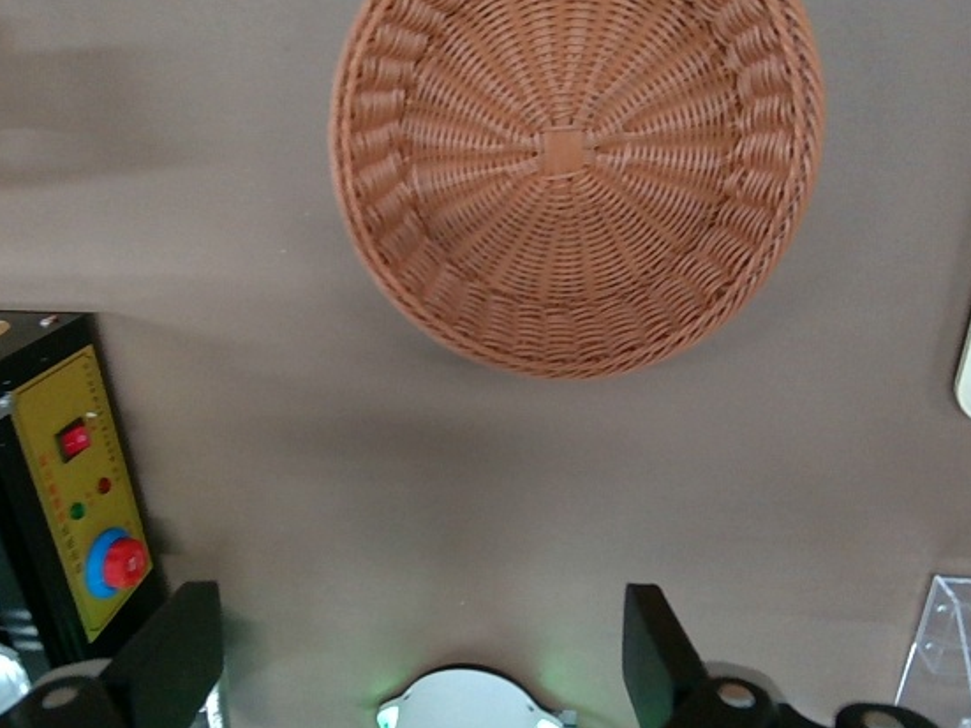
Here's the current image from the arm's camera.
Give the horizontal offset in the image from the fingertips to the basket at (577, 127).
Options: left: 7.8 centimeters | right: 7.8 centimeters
right: 7.8 centimeters

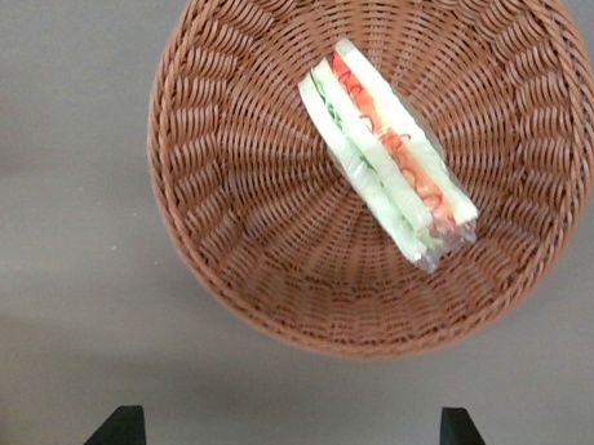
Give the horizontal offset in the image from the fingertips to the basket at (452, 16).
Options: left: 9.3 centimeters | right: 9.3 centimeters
right: 9.3 centimeters

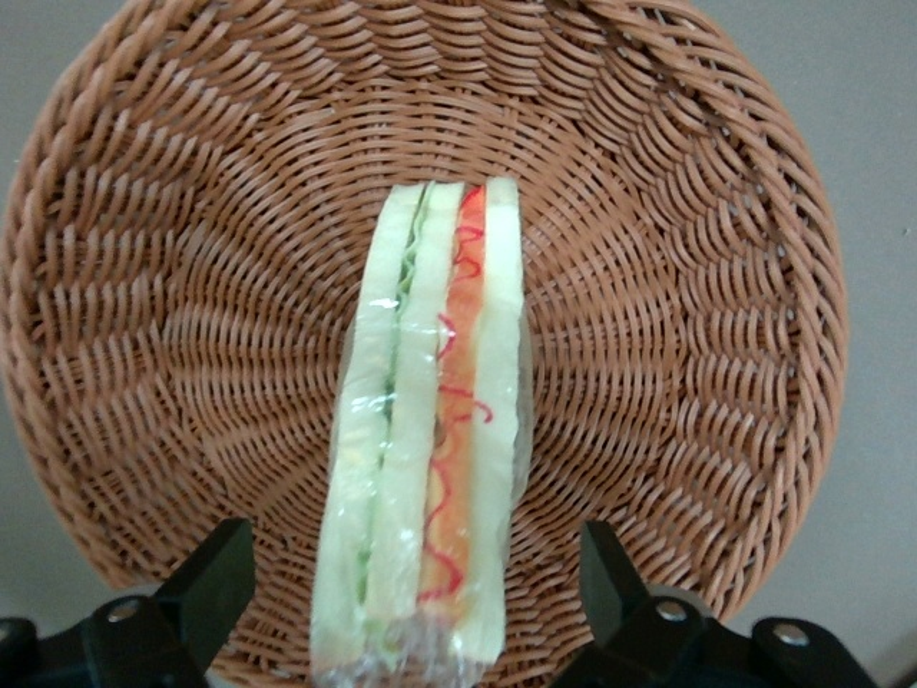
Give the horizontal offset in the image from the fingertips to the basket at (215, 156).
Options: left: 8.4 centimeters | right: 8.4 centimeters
left: 8.4 centimeters

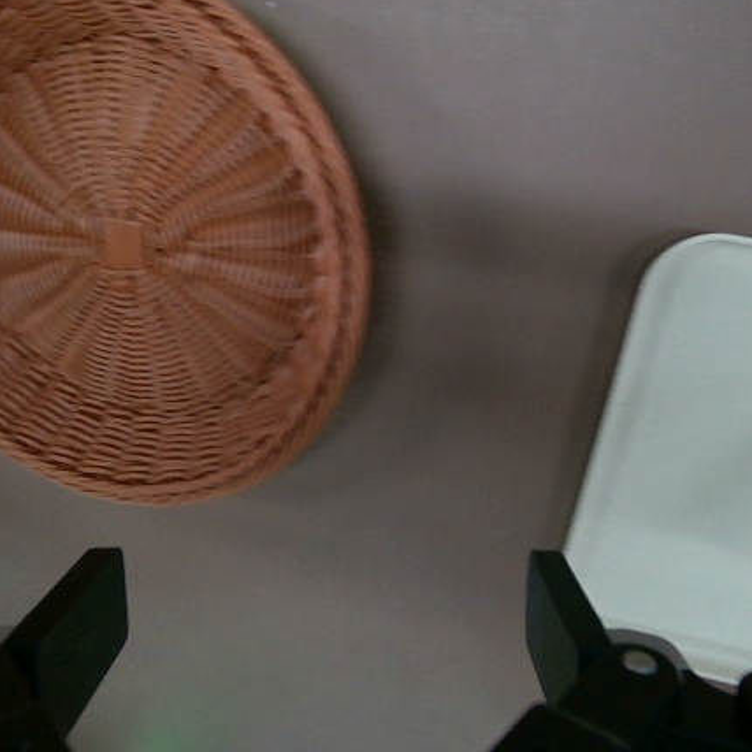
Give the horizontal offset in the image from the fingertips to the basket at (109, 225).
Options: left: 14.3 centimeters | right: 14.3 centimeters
left: 14.3 centimeters

